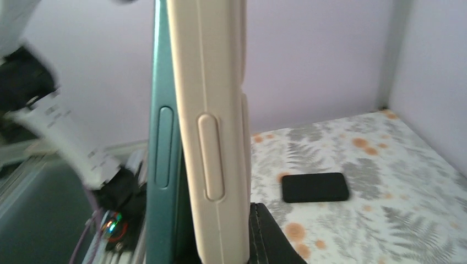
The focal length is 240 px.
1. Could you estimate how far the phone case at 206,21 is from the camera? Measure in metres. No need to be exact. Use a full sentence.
The distance between the lens and the phone case at 206,21 is 0.04 m.
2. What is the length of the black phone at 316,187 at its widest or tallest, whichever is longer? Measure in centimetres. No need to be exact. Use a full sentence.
The maximum extent of the black phone at 316,187 is roughly 15 cm.
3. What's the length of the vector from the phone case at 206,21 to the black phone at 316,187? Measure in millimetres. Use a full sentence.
The straight-line distance between the phone case at 206,21 and the black phone at 316,187 is 565 mm.
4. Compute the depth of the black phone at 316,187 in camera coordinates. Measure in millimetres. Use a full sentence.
Seen from the camera, the black phone at 316,187 lies at a depth of 548 mm.
